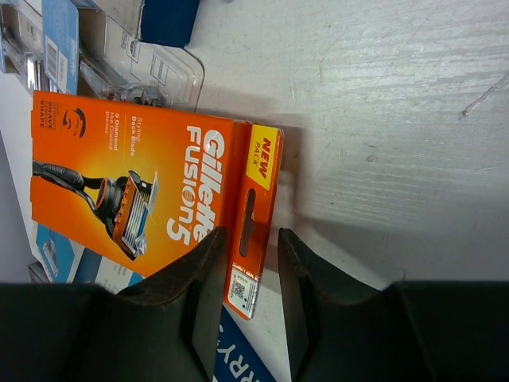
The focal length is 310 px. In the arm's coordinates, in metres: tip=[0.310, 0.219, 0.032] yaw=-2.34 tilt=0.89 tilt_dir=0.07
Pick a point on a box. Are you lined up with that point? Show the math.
Box: pixel (154, 21)
Going straight down, the gripper lands at: (259, 223)
Gap right in the image ≈ -0.067 m
Gap up in the image ≈ 0.097 m
Image right, in the arm's axes = (cos(yaw), sin(yaw)) = (cos(-2.34), sin(-2.34)) = (-0.696, -0.718)
Image up, in the arm's axes = (-sin(yaw), cos(yaw)) = (0.718, -0.696)
Move = gap right × image right + gap up × image up = -0.067 × (-0.696, -0.718) + 0.097 × (0.718, -0.696) = (0.116, -0.019) m
Target = tip + move = (0.310, 0.219) + (0.116, -0.019) = (0.426, 0.200) m
Length of the move = √(0.116² + (-0.019)²) = 0.118 m
Lined up (within 0.02 m)? 0.118 ≥ 0.02, so no
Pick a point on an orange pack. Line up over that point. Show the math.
Orange pack: pixel (135, 181)
Going straight down, the gripper lands at: (259, 223)
Gap right in the image ≈ -0.074 m
Gap up in the image ≈ 0.012 m
Image right, in the arm's axes = (cos(yaw), sin(yaw)) = (cos(-2.34), sin(-2.34)) = (-0.696, -0.718)
Image up, in the arm's axes = (-sin(yaw), cos(yaw)) = (0.718, -0.696)
Move = gap right × image right + gap up × image up = -0.074 × (-0.696, -0.718) + 0.012 × (0.718, -0.696) = (0.060, 0.045) m
Target = tip + move = (0.310, 0.219) + (0.060, 0.045) = (0.370, 0.264) m
Length of the move = √(0.060² + 0.045²) = 0.075 m
Lined up before the move (within 0.02 m)? 0.075 ≥ 0.02, so no
